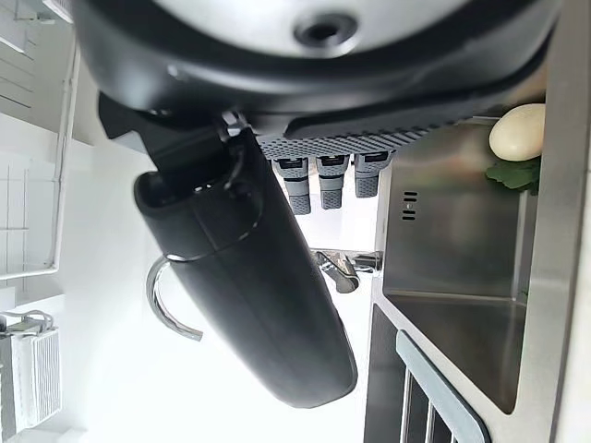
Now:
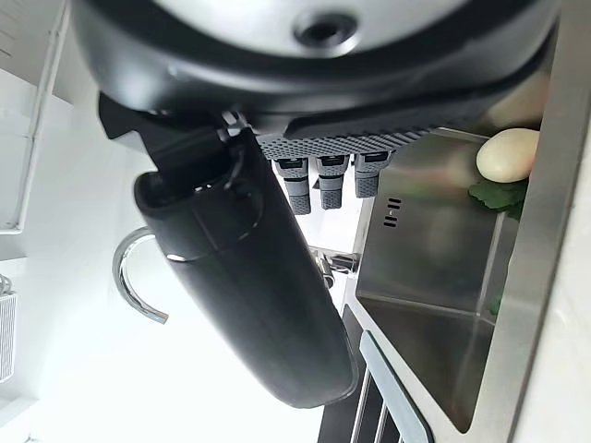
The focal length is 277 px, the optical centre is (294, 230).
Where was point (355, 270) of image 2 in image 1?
[379, 269]
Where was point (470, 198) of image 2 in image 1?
[489, 181]
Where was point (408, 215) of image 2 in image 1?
[426, 206]
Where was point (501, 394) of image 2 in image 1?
[543, 370]
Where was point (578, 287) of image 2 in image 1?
out of view
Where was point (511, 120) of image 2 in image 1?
[519, 99]
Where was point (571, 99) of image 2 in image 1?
[569, 67]
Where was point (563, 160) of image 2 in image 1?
[571, 127]
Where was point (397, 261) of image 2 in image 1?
[421, 254]
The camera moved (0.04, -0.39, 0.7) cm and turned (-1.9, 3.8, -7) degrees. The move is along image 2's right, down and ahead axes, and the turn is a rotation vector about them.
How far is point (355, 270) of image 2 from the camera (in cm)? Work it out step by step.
Same point in image 1: (379, 269)
Lens distortion: small
Without the rotation = (379, 269) rotated by (1.9, -3.8, 7) degrees = (354, 268)
Disparity in y = 268 - 270 = -2 px, too small to triangulate
Depth ≈ 45.3 cm
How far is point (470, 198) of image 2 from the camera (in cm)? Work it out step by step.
Same point in image 1: (489, 181)
Lens distortion: small
Without the rotation = (489, 181) rotated by (1.9, -3.8, 7) degrees = (468, 196)
Disparity in x = 468 - 470 = -2 px, too small to triangulate
Depth ≈ 42.1 cm
